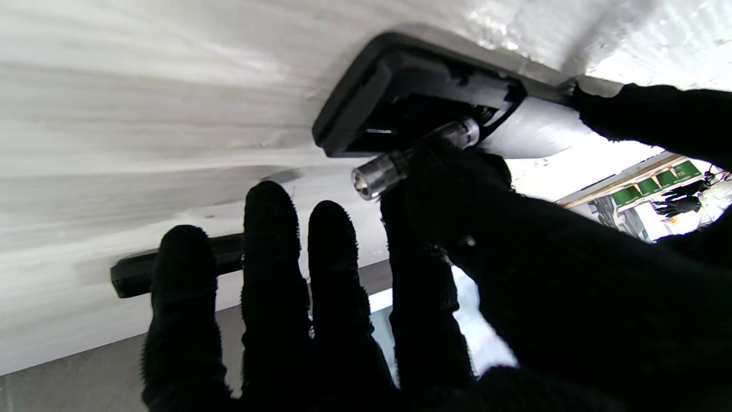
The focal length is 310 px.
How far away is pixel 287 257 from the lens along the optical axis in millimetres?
94

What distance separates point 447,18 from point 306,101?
0.122 feet

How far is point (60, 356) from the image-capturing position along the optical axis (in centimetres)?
27.5

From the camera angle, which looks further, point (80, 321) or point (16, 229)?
point (80, 321)

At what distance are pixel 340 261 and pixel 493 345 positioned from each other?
2.055 ft

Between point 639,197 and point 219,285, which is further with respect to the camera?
point 639,197

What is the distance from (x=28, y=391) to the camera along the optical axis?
26.7cm

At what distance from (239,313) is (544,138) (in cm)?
37.3

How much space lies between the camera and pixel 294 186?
0.394 ft

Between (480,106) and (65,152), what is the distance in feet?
0.329

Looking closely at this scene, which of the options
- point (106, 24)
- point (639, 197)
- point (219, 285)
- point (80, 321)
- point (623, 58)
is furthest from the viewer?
point (639, 197)

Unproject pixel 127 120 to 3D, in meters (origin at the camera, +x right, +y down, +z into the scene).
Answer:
(-0.047, -0.017, 0.062)

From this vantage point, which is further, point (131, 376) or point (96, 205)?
point (131, 376)

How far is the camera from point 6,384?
26.1 cm

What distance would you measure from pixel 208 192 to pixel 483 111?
0.089m

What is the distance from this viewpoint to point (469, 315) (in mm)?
614

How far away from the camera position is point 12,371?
25.8 cm

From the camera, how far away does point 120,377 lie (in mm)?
304

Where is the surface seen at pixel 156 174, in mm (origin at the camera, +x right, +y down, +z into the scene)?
(-54, -9, 82)

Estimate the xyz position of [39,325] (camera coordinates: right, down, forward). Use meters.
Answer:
(-0.178, 0.065, 0.168)

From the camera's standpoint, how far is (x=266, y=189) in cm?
9.5

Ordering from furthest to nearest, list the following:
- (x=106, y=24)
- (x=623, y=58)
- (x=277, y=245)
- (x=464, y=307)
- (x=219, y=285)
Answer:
(x=464, y=307) > (x=219, y=285) > (x=623, y=58) > (x=277, y=245) > (x=106, y=24)

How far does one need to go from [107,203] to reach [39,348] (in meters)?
0.230
